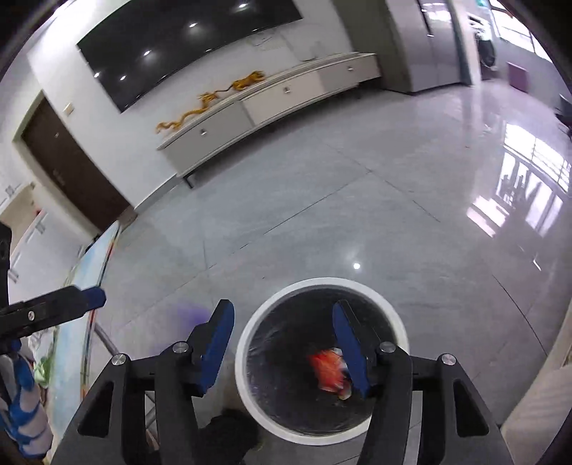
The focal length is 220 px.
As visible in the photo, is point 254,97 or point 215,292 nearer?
point 215,292

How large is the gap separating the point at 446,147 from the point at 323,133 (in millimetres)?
733

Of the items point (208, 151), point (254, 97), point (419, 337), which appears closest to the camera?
point (419, 337)

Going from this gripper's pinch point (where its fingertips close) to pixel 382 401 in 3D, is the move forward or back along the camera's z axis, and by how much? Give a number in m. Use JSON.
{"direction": "back", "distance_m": 0.081}

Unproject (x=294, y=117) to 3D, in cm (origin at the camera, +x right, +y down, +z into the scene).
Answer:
(9.2, -107.1, 155.8)

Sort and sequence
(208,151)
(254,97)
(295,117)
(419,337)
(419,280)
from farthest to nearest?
(295,117), (208,151), (254,97), (419,280), (419,337)

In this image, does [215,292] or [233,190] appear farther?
[233,190]

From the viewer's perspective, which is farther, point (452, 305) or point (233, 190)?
point (233, 190)

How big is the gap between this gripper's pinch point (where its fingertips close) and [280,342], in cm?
30.5

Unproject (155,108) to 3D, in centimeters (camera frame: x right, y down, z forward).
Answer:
(-95.2, -105.3, 119.5)

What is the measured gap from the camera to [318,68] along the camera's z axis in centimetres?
116.7

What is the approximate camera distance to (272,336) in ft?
1.263

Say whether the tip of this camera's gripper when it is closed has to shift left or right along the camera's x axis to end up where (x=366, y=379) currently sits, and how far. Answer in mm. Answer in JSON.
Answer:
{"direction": "right", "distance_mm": 27}

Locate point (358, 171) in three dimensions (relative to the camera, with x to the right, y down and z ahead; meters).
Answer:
(0.330, -0.340, 0.879)

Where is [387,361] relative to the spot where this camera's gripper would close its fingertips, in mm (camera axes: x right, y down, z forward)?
(36, 3, -65)

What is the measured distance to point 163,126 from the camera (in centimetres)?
121.1

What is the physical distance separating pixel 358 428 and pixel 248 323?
0.240m

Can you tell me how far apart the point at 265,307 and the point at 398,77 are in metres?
1.896

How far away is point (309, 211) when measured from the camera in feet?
2.776

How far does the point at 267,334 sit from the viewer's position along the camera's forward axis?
0.373 m

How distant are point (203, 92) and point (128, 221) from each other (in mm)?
1373

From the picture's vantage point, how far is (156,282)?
97.7 centimetres

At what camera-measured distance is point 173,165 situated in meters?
1.308

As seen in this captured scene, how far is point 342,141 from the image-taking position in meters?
1.079

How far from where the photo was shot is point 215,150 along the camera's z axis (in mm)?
1367

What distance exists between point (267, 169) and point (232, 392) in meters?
1.078

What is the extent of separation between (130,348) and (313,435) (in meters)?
0.987
